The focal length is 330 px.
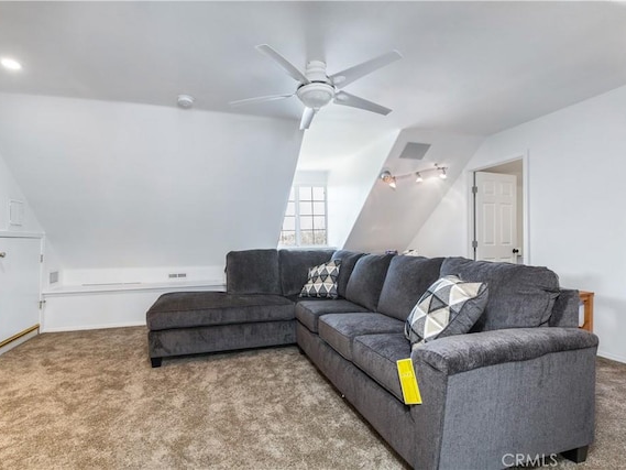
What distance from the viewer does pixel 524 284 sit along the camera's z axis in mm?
1752

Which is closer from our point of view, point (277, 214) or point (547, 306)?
point (547, 306)

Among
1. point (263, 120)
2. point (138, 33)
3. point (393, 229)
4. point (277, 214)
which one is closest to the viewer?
point (138, 33)

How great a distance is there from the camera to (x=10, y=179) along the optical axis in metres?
3.18

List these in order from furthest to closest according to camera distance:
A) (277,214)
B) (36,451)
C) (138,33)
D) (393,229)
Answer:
(393,229), (277,214), (138,33), (36,451)

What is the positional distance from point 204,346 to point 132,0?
8.35 feet

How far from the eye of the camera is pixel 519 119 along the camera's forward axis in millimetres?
3780

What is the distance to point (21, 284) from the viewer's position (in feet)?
10.9

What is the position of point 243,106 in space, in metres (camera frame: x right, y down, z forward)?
(-0.66, -1.22, 3.07)

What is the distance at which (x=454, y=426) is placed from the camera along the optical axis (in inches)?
52.3

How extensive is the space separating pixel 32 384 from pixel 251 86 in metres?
2.87

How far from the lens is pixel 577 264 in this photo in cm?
335

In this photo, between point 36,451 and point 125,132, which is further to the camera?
point 125,132

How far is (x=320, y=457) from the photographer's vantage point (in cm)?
163

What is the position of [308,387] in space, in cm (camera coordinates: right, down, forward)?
(-4, 112, 239)

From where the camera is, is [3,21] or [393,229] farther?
[393,229]

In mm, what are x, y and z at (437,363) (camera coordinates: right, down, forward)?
(496, 516, 1331)

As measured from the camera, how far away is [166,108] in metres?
3.05

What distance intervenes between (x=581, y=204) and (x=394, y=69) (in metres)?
2.37

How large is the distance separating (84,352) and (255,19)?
3300 millimetres

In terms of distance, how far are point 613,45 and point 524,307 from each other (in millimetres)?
2067

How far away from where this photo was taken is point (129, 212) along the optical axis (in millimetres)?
3866

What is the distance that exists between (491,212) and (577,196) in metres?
1.40
